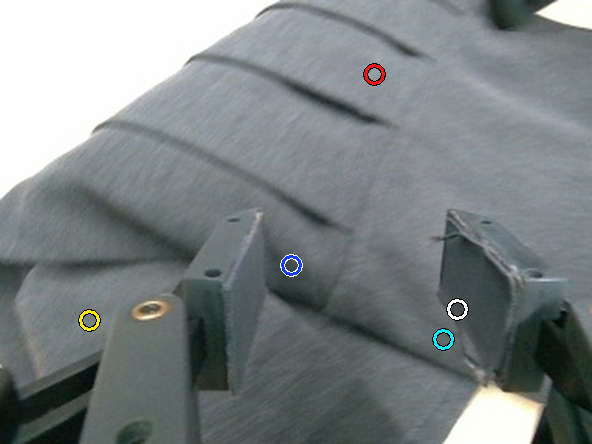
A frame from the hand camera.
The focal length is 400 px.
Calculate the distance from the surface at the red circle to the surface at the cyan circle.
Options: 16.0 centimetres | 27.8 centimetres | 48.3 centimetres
16.0 centimetres

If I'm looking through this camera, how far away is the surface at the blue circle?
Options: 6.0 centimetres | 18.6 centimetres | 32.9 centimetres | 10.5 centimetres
18.6 centimetres

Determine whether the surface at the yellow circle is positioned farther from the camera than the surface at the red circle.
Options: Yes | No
No

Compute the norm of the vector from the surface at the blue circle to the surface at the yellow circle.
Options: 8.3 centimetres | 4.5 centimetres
8.3 centimetres

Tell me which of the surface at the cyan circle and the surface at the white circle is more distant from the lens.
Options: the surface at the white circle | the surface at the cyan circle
the surface at the cyan circle

